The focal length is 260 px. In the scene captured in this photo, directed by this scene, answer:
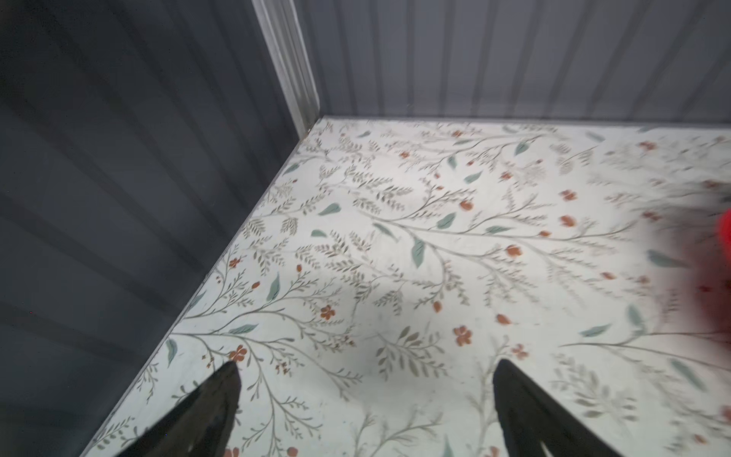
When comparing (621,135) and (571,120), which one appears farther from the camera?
(571,120)

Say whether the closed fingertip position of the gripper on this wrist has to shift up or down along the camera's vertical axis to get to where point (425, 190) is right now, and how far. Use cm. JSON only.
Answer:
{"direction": "up", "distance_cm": 9.7}

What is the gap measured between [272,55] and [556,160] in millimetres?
466

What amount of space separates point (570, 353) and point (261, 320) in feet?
0.916

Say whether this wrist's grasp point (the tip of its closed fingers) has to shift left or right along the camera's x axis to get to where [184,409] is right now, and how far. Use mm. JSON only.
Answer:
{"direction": "left", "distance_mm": 49}

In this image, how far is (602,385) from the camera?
0.632ft

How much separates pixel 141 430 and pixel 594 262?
0.435 metres

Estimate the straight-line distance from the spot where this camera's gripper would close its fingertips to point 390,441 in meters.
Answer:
0.138

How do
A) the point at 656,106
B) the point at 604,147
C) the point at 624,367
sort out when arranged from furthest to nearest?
the point at 656,106, the point at 604,147, the point at 624,367

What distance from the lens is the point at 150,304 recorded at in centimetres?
29.7

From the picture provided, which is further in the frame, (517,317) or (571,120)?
(571,120)

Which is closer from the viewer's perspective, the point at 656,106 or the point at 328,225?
the point at 328,225

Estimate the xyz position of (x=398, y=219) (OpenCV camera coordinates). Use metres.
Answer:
(0.040, -0.010, 0.319)

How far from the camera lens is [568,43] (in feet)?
1.165

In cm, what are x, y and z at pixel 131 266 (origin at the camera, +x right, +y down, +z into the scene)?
(-25.1, 3.8, 27.4)

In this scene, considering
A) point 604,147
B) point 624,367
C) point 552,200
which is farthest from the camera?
point 604,147

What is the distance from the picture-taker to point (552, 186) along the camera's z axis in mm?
315

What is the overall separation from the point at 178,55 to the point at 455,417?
17.31 inches

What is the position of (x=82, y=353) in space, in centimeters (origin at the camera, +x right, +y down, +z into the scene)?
(-27.0, 11.2, 24.3)

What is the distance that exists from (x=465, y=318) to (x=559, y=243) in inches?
5.16

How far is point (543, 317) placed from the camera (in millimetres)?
227

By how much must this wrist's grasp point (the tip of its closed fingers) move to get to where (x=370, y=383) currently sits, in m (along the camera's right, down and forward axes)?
(0.005, 0.071, 0.121)

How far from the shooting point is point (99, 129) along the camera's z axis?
0.776 feet

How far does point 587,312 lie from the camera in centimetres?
22.4

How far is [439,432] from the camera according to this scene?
0.621 ft

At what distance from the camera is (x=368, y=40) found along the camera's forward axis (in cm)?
42.3

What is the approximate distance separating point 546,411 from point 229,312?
28.5 cm
